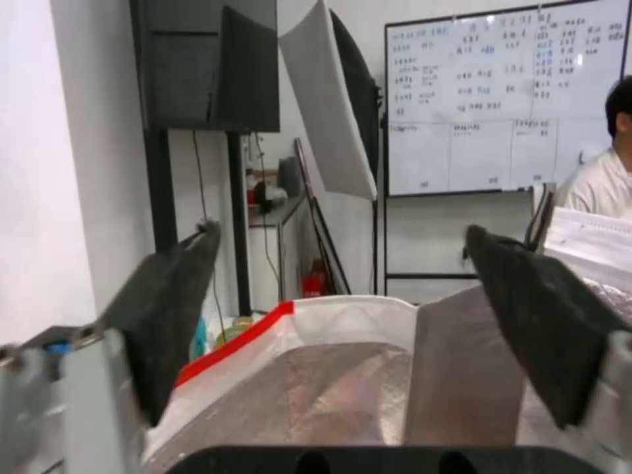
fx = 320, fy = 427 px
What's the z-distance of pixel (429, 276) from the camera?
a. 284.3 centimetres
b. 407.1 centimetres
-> a
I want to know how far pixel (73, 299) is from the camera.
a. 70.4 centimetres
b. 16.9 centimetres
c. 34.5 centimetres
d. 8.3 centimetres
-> a
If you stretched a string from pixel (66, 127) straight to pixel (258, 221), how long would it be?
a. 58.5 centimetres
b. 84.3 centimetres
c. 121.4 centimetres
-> c
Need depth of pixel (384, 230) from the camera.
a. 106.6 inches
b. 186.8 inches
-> a
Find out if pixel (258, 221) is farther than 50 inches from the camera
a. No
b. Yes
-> b
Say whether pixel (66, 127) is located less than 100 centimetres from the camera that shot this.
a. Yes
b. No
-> a
